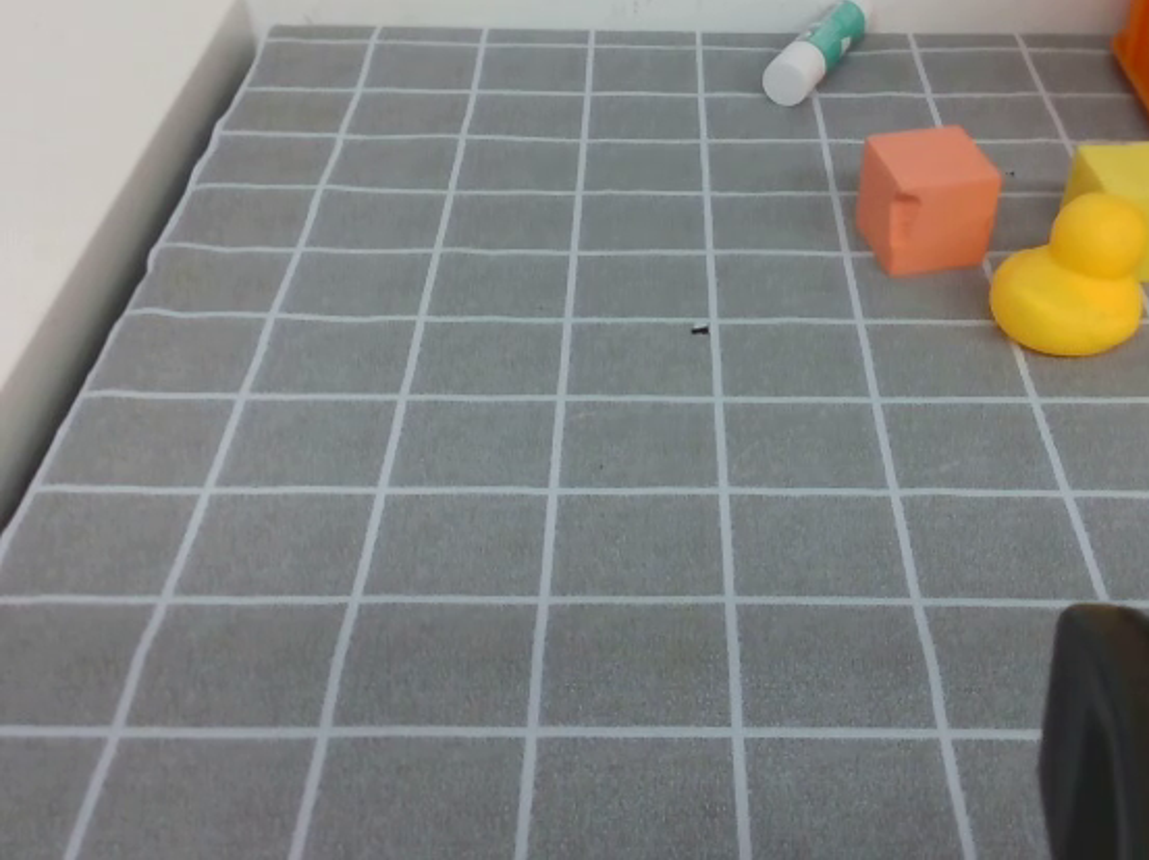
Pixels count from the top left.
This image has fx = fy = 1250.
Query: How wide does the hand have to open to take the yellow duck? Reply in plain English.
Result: About 44 mm.
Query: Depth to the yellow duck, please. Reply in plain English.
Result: I'd estimate 416 mm.
